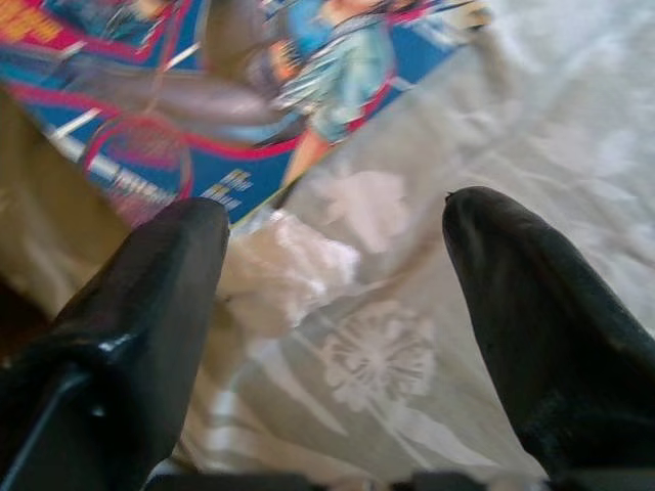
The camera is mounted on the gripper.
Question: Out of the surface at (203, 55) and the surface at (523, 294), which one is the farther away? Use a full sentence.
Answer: Comparing how far the surface at (203, 55) and the surface at (523, 294) are from the camera, the farther is the surface at (203, 55).

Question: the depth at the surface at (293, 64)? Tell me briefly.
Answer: The scene depth at the surface at (293, 64) is 17.9 cm.

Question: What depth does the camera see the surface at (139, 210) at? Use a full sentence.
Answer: From the look of it, the surface at (139, 210) is 16.3 cm from the camera.

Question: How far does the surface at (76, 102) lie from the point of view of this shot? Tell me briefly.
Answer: The surface at (76, 102) sits 15.8 cm from the camera.

